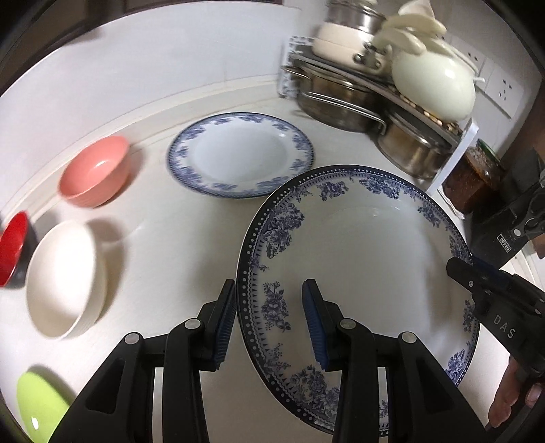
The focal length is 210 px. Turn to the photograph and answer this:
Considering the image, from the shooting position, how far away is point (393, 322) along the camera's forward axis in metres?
0.128

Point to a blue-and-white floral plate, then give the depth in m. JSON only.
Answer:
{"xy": [358, 266], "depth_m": 0.151}

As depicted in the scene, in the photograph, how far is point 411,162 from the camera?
0.967 feet

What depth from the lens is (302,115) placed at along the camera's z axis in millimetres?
380

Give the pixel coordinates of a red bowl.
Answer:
(12, 247)

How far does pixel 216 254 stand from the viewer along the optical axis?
20.2cm

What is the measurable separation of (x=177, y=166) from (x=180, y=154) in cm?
2.9

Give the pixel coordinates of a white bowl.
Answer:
(61, 276)

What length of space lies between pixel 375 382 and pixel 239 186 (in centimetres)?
23.4

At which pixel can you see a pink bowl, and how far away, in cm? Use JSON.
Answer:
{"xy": [95, 170], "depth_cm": 22.9}

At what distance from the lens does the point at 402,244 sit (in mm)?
164

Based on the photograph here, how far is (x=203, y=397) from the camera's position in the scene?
12.8 cm

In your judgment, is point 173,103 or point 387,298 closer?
point 387,298

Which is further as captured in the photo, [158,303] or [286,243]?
[158,303]

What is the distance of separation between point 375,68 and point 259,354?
16.69 inches

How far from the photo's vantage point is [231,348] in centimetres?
15.5

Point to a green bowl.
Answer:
[37,399]

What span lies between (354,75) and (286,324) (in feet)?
1.213

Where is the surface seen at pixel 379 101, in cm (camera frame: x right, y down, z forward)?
(20.2, -23.9, 29.0)

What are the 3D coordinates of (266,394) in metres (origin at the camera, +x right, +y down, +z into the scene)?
(-0.003, 0.136, 0.135)

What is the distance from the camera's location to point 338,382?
0.094 meters

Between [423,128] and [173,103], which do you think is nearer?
[423,128]

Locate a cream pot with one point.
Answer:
(433, 85)
